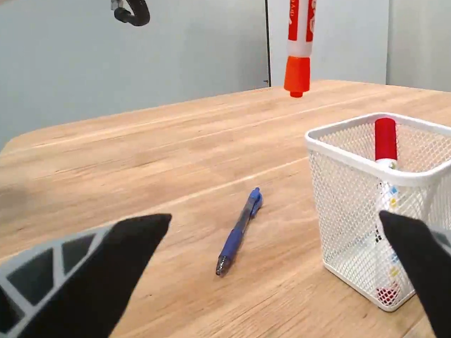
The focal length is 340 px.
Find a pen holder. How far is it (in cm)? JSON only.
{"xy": [430, 183], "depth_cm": 17.8}
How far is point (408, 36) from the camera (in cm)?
278.2
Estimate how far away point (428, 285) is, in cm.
8.7
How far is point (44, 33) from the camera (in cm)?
162.7
